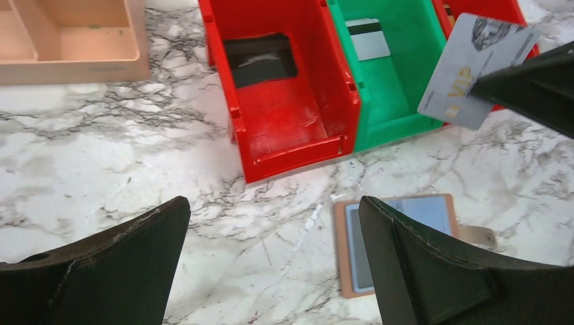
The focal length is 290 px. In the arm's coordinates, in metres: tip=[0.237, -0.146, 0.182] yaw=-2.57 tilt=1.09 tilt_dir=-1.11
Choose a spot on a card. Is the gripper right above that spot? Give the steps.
Card: at (491, 43)
Where the gripper would land: (249, 216)
Offset right in the picture ~ 0.162 m
Offset up in the picture ~ 0.119 m
Picture right, in the arm's axes = (cos(yaw), sin(yaw)) = (cos(-2.57), sin(-2.57)) = (-0.841, -0.541)
Picture up, in the arm's axes = (-sin(yaw), cos(yaw)) = (0.541, -0.841)
Move = offset right * picture right + offset up * picture up = 0.162 * (-0.841, -0.541) + 0.119 * (0.541, -0.841) = (-0.072, -0.188) m
Target = tip + move = (0.237, -0.146) + (-0.072, -0.188) = (0.165, -0.334) m
Distance to move = sqrt((-0.072)**2 + (-0.188)**2) = 0.201 m
Lined up (within 0.02 m)? 0.201 >= 0.02, so no
